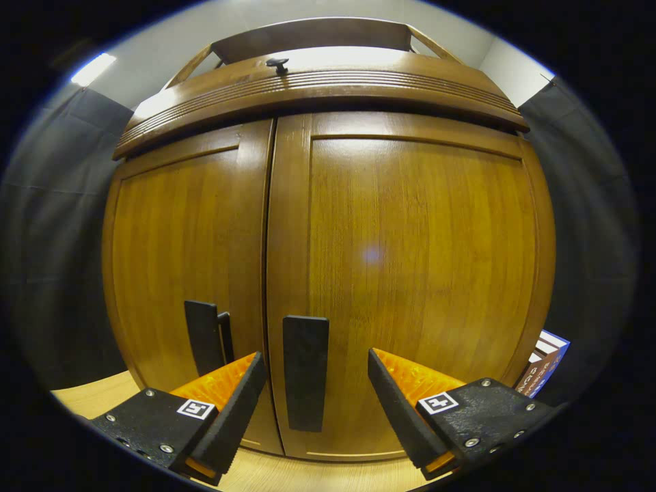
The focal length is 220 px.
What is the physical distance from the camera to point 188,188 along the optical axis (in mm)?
198

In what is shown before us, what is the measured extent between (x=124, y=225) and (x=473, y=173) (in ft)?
1.35

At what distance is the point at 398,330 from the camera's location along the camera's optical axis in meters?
0.16

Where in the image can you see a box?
(544,369)

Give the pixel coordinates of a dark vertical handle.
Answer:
(305, 372)

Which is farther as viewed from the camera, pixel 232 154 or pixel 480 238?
pixel 232 154

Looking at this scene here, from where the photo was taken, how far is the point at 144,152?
0.21 meters

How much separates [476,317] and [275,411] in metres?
0.24

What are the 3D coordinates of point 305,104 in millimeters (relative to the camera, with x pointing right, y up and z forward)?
(-19, 168, 182)

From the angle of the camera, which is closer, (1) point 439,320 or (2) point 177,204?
(1) point 439,320

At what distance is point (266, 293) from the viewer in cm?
18.5

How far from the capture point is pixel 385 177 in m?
0.17

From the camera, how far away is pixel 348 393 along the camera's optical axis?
0.542ft

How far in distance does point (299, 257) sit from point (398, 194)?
0.329 ft

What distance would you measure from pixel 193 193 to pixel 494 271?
30.9 cm

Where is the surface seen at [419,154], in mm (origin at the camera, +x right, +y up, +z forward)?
(82, 91, 166)

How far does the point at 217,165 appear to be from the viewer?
0.20 metres

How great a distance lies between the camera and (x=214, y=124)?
0.641ft

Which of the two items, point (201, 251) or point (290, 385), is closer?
point (290, 385)
